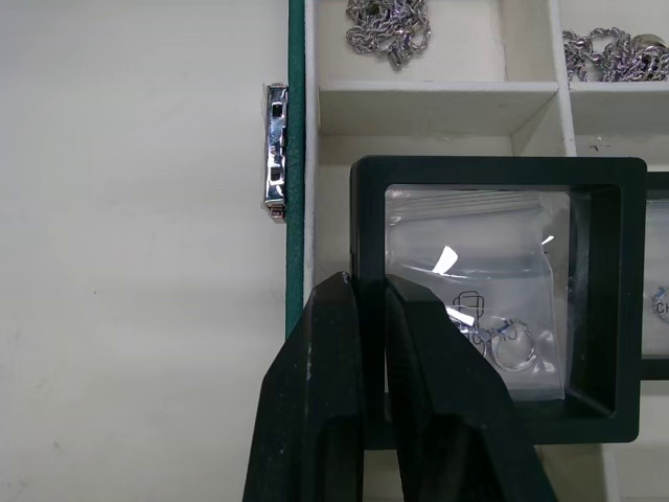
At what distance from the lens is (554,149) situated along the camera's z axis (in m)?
0.121

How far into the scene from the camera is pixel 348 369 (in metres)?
0.062

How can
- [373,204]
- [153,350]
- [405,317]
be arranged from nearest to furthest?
1. [405,317]
2. [373,204]
3. [153,350]

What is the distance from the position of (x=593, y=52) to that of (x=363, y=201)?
5.02 inches

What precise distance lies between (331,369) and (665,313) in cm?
11.0

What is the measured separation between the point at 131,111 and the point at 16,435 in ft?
0.399

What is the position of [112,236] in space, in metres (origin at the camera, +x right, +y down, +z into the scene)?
(-0.081, -0.005, 0.148)

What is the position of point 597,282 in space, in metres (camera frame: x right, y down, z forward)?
(0.064, 0.008, 0.098)

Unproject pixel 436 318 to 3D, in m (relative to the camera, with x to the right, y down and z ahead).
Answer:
(0.018, 0.012, 0.073)

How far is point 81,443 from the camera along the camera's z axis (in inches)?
5.40

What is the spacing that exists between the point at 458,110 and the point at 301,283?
0.262ft

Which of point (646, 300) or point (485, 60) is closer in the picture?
point (646, 300)

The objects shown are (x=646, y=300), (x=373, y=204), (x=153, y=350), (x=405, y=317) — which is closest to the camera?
(x=405, y=317)

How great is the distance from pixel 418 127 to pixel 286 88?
0.056 meters

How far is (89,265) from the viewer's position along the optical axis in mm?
147

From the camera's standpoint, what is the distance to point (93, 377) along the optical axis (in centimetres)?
14.1

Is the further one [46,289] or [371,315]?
[46,289]

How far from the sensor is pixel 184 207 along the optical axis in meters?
0.150

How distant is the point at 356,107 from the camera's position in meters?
0.128

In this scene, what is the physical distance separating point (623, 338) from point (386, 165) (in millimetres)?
67

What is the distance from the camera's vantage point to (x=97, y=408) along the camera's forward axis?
0.139 metres

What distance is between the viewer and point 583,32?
6.17 inches

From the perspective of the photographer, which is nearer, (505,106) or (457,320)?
(457,320)
